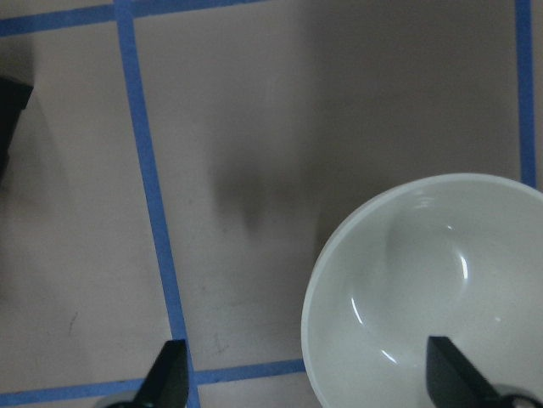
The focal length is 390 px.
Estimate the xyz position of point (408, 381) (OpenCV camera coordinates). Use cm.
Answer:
(8.4, 11.0, 24.6)

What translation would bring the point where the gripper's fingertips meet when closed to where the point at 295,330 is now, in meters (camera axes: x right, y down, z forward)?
(0.002, 0.025, 0.101)

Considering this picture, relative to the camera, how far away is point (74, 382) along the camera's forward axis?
266mm

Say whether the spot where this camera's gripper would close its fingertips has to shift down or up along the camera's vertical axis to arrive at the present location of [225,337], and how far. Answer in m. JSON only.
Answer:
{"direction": "down", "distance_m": 0.030}

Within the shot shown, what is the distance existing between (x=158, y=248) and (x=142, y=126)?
0.252 ft

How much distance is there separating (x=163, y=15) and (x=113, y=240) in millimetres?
140

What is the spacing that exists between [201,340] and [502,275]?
193 mm

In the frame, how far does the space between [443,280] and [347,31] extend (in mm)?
167

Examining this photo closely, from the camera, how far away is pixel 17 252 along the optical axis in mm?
251

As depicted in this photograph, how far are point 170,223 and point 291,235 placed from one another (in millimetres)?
77

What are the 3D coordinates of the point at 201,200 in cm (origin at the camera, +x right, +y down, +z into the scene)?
(-4.5, -0.3, 24.6)

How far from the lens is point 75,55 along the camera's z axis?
0.758ft

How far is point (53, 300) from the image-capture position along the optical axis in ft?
0.842

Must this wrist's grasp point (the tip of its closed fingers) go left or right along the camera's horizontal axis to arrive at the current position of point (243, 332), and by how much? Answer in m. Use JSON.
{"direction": "left", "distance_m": 0.032}

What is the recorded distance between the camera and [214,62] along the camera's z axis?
23.2cm

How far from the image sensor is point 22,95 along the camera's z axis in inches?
9.13

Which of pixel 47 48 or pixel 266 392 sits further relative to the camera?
pixel 266 392

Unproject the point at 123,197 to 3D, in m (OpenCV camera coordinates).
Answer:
(-0.094, -0.005, 0.246)

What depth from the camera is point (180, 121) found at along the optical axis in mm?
238

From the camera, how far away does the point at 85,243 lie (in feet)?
0.822

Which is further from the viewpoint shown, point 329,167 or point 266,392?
point 266,392

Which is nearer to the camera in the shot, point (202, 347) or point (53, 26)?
point (53, 26)

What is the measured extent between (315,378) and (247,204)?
107 mm

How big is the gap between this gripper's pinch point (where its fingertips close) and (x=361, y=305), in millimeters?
107

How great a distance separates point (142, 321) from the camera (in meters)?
0.260
